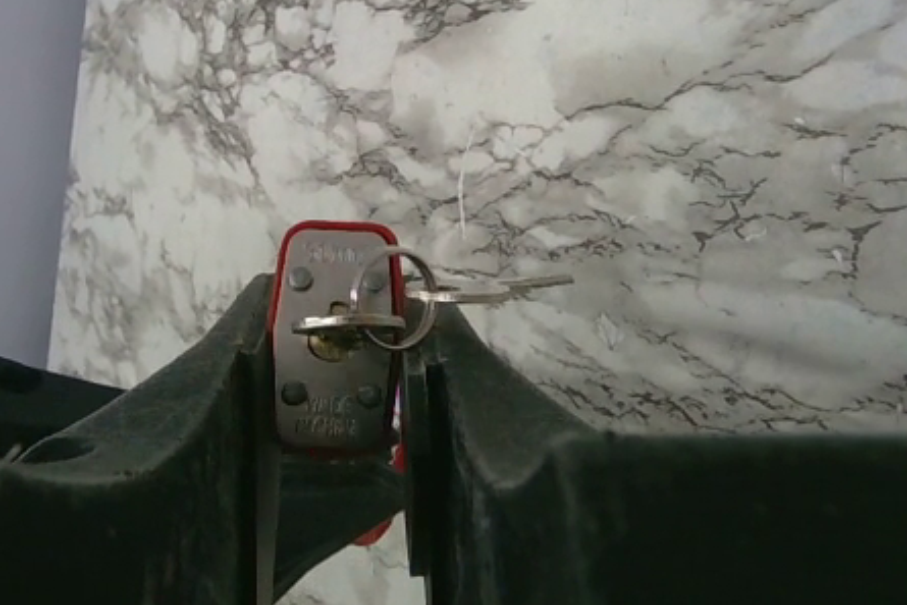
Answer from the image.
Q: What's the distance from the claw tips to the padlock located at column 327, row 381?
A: The padlock located at column 327, row 381 is 0.035m away.
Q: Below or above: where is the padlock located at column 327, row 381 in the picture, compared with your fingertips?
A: The padlock located at column 327, row 381 appears below the fingertips in the picture.
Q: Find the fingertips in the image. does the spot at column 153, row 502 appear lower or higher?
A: The spot at column 153, row 502 is lower in the image.
